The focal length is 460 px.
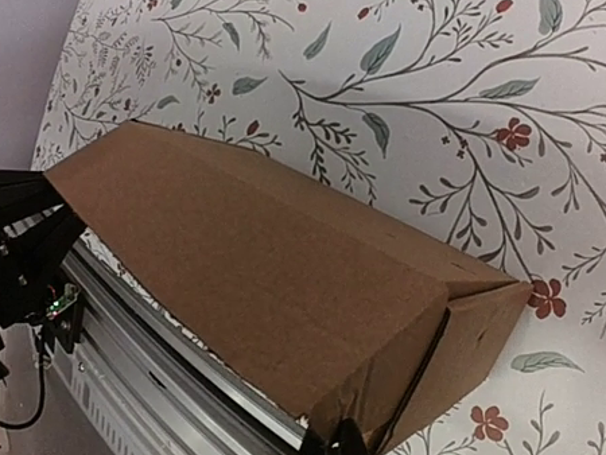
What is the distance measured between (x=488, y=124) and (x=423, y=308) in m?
0.129

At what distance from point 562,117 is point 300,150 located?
145mm

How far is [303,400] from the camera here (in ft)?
0.284

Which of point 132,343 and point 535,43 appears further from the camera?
point 132,343

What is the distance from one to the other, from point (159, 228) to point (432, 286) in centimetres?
8.2

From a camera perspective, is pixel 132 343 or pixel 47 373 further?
pixel 47 373

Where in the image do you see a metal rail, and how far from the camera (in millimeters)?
(163, 352), 339 millimeters

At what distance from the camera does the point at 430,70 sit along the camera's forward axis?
215mm

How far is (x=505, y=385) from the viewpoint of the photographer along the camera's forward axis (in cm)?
18.3

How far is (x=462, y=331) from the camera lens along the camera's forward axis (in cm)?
12.2

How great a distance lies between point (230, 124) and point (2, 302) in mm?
186

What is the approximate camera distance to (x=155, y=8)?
38.8cm

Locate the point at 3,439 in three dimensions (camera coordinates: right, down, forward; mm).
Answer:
(-512, 366, 615)

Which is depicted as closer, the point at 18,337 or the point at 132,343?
the point at 132,343

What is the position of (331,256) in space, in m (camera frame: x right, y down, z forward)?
(0.007, 0.007, 0.117)

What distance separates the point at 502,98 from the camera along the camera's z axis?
191mm

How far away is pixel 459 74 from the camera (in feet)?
0.673

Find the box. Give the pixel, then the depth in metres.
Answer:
(257, 257), 0.120 metres

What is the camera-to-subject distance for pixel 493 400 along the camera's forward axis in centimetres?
18.6
